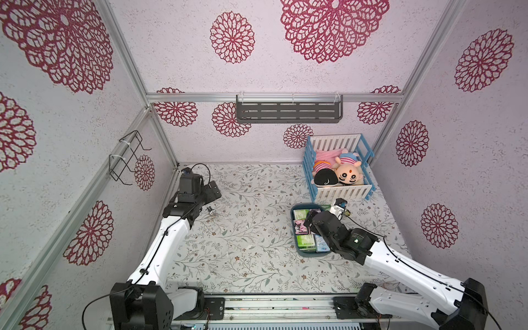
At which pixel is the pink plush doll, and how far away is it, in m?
(324, 176), 1.030 m
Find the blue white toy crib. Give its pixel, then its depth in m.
(315, 142), 1.098 m
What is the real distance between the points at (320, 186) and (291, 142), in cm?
33.4
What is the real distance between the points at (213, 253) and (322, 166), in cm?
66.9
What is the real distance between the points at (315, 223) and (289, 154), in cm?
71.1
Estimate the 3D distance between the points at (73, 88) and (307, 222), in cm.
83.9
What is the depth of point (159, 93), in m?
0.95
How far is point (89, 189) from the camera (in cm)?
64.6
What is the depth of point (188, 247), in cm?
91.5
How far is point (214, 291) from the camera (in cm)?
79.9
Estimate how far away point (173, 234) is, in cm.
50.0
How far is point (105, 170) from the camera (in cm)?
70.0
